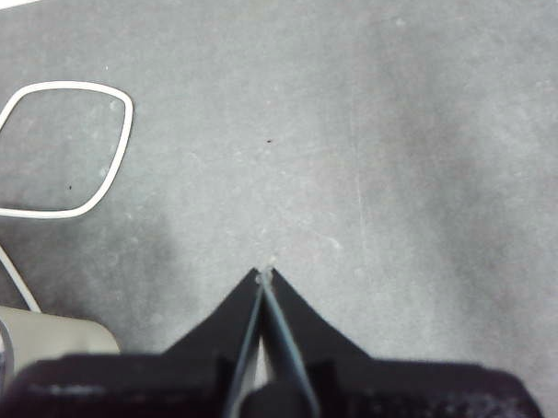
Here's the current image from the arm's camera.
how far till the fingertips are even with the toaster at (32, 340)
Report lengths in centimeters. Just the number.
9.3
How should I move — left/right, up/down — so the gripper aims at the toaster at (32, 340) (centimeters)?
left 14.6 / down 10.4
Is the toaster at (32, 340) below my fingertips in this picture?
yes
